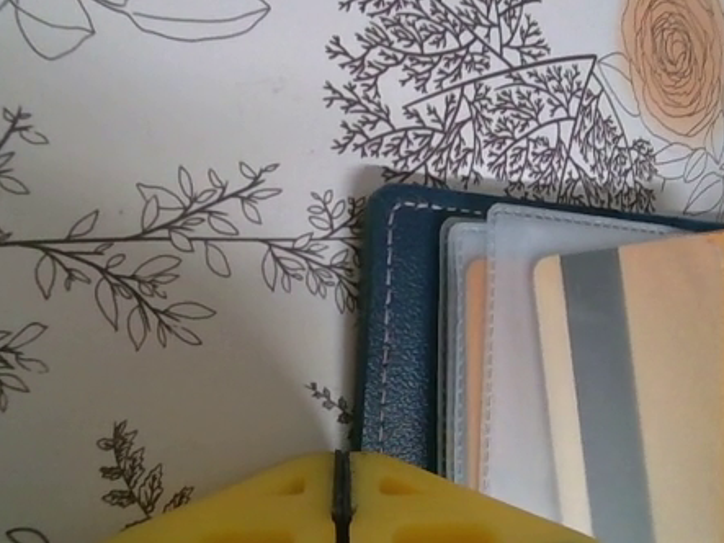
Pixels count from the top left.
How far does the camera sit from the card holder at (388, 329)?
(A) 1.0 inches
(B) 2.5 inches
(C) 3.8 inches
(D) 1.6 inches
(C) 3.8 inches
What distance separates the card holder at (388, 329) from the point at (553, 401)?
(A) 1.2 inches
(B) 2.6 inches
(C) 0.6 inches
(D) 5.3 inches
(A) 1.2 inches
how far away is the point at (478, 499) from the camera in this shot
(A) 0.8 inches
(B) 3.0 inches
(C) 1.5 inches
(B) 3.0 inches
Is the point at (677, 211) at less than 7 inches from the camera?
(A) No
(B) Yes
(B) Yes
